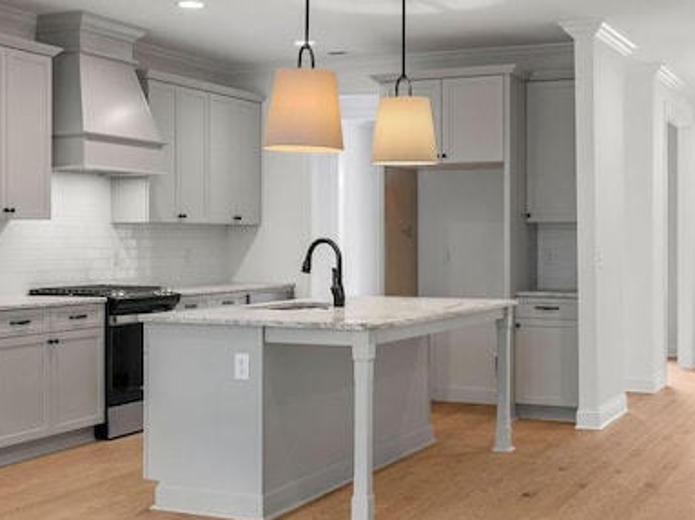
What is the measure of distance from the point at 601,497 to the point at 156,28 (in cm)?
421

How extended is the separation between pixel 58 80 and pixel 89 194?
0.94 m

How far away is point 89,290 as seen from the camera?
22.4 ft

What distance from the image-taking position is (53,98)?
22.4 feet

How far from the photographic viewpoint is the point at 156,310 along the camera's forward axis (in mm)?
7069

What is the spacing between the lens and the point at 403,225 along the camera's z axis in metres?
8.66

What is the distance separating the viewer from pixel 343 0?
6.64m

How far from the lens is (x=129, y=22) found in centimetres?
716

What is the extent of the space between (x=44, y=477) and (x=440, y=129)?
12.2 ft

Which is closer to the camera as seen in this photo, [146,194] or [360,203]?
[146,194]

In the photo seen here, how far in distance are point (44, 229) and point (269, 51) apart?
231 centimetres

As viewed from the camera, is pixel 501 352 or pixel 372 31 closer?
pixel 501 352

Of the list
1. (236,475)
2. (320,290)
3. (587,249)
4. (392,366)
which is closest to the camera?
(236,475)

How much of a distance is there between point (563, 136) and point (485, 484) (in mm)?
3196

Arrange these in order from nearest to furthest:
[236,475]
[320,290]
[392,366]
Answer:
[236,475]
[392,366]
[320,290]

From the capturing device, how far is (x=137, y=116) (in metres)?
7.23

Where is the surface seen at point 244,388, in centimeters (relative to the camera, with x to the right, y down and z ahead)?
(-44, 55, 473)

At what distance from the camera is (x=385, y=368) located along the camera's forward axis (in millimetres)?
6058

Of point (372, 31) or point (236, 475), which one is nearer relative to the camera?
point (236, 475)

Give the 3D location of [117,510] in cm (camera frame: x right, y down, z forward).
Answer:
(-103, 112, 493)

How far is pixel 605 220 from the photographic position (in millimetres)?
7533

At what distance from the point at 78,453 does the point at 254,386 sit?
2055 millimetres

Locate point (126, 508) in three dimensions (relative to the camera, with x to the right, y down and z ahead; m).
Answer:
(-0.99, 1.12, 4.96)
